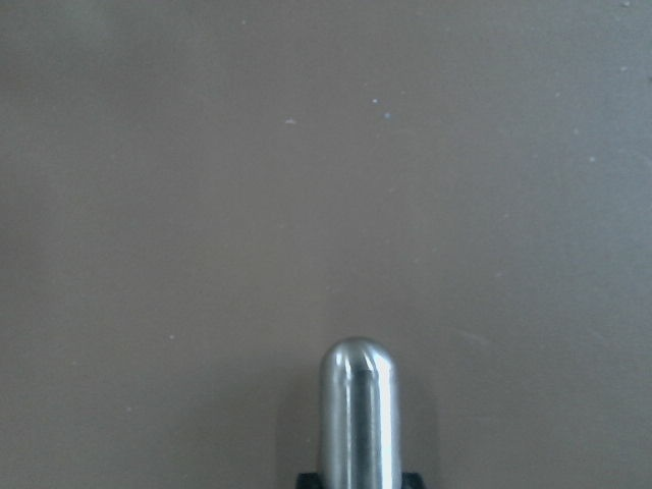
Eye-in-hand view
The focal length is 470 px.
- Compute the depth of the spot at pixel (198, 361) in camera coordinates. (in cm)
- The depth is 16.1 cm.
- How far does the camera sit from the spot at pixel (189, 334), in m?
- Close to 0.162 m.
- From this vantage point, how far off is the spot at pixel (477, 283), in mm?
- Maybe 168 mm.
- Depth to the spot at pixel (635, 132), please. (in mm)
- Depth: 176 mm.
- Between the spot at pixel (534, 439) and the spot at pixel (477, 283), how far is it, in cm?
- ~5.6 cm
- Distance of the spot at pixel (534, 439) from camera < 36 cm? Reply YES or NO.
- YES
